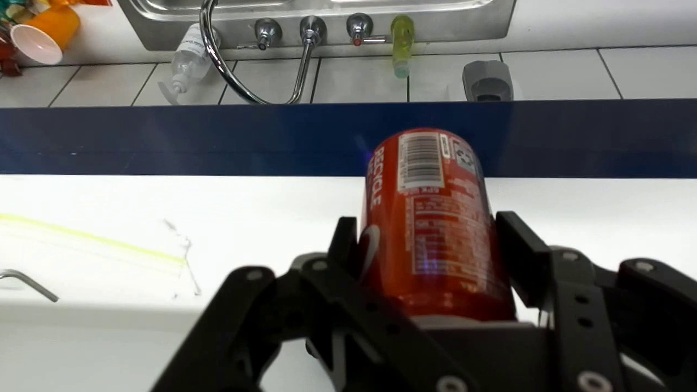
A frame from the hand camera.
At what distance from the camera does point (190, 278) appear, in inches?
15.7 in

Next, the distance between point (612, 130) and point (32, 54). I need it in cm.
106.2 cm

